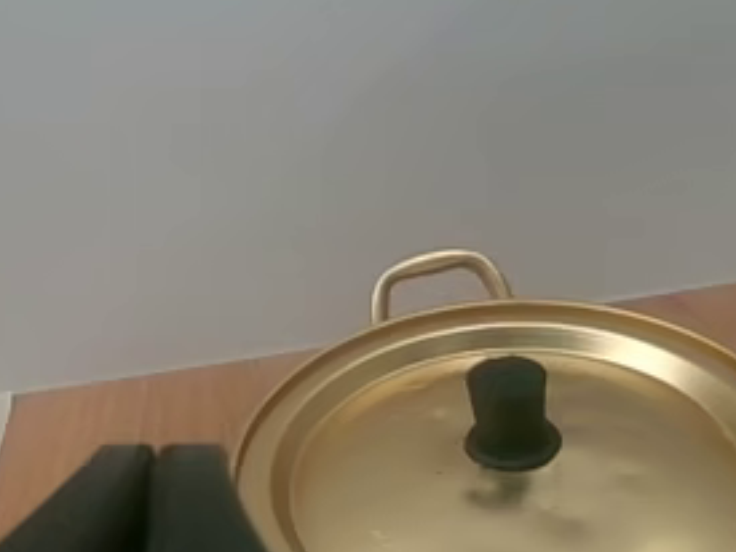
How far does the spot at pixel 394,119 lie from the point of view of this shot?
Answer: 48 centimeters
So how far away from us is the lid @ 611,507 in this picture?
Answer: 29 centimeters
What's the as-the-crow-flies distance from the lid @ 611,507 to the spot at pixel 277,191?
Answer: 25 centimeters
